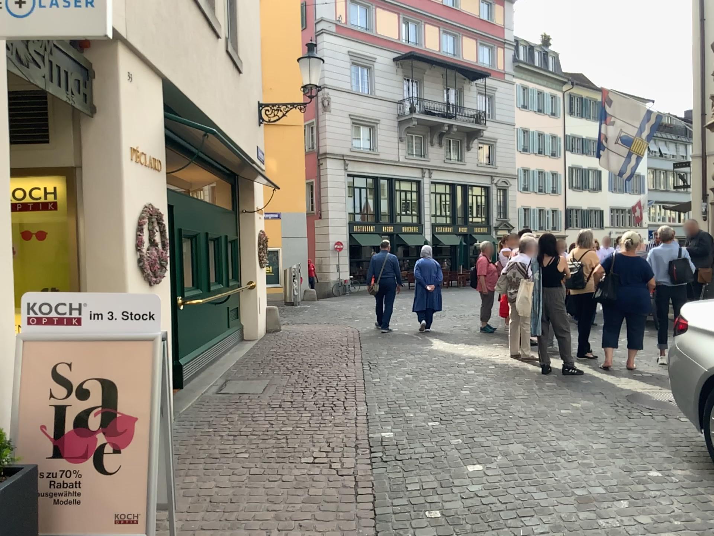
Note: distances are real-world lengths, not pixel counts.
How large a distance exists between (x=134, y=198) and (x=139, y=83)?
89cm

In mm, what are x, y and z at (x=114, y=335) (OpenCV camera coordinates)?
(-1067, 301, 2652)

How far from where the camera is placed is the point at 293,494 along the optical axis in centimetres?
362

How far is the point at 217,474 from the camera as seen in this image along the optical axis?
391 cm

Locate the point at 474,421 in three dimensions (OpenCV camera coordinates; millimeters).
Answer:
(1015, 1263, 4852)

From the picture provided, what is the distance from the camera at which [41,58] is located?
11.4ft

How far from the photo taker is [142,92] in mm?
4590

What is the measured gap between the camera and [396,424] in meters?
4.96

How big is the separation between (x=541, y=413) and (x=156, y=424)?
3451 mm

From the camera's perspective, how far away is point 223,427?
493cm

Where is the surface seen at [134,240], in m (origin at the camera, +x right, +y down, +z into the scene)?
(-1.65, -0.21, 4.48)

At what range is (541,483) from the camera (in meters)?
3.57

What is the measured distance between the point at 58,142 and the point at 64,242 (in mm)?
743

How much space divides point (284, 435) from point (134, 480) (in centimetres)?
220

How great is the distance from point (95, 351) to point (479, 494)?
231cm

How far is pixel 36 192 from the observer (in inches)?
170

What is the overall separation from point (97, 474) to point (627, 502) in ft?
9.01

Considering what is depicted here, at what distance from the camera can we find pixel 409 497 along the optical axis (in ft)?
11.7
